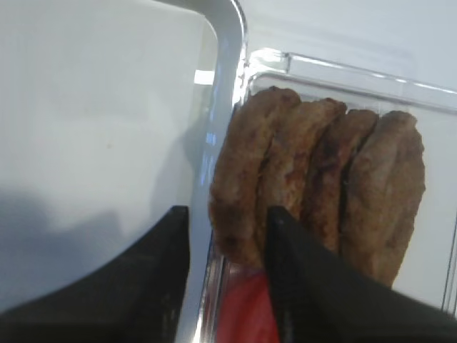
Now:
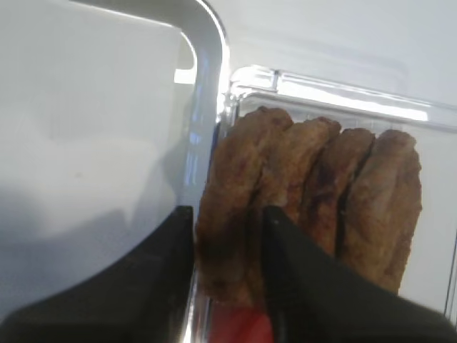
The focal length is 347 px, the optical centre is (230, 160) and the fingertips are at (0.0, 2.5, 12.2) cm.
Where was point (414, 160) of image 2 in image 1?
[416, 140]
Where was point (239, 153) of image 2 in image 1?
[250, 124]
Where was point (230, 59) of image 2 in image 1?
[248, 43]
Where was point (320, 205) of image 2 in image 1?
[324, 175]
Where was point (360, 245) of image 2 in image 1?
[361, 212]
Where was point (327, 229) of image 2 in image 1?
[330, 197]
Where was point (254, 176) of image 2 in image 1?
[264, 146]
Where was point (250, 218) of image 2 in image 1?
[259, 185]
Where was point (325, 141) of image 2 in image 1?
[331, 119]
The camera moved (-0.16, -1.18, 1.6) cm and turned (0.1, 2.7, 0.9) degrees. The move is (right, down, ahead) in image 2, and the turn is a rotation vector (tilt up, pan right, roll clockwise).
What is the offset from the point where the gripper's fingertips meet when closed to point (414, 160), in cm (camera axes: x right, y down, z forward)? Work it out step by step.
In image 1: (416, 140)
Lens distortion: small
Corrected for the turn = (416, 140) rotated by (-0.1, -2.7, -0.9) degrees = (395, 138)
Parallax in y = 138 - 160 = -22 px
Pixels from centre = 138 - 160 = -22 px
Depth = (focal length × move down - pixels from centre × move ahead) / parallax = (347 × (-1.18) - (-22) × 1.6) / (-22) = (-409.46 - (-35.2)) / (-22) = -374.26 / (-22) = 17.0 cm
Right of the camera = (x - centre x) × depth / focal length = (414 - 230) × 17.0 / 347 = 9.0 cm
Down from the camera = (y - centre y) × depth / focal length = (160 - 160) × 17.0 / 347 = 0.0 cm
Offset = (right, down, depth) - fingertips = (9.0, 0.0, 17.0) - (0.0, 2.5, 12.2) = (9.0, -2.5, 4.8) cm
Between the fingers? no
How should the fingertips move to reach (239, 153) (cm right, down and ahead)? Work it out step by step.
In image 1: (250, 124)
Lens distortion: small
Corrected for the turn = (250, 124) rotated by (-0.1, -2.7, -0.9) degrees = (233, 124)
Parallax in y = 124 - 153 = -29 px
Pixels from centre = 124 - 160 = -36 px
Depth = (focal length × move down - pixels from centre × move ahead) / parallax = (347 × (-1.18) - (-36) × 1.6) / (-29) = (-409.46 - (-57.6)) / (-29) = -351.86 / (-29) = 12.1 cm
Right of the camera = (x - centre x) × depth / focal length = (239 - 230) × 12.1 / 347 = 0.3 cm
Down from the camera = (y - centre y) × depth / focal length = (153 - 160) × 12.1 / 347 = -0.2 cm
Offset = (right, down, depth) - fingertips = (0.3, -0.2, 12.1) - (0.0, 2.5, 12.2) = (0.3, -2.7, -0.1) cm
Between the fingers? no
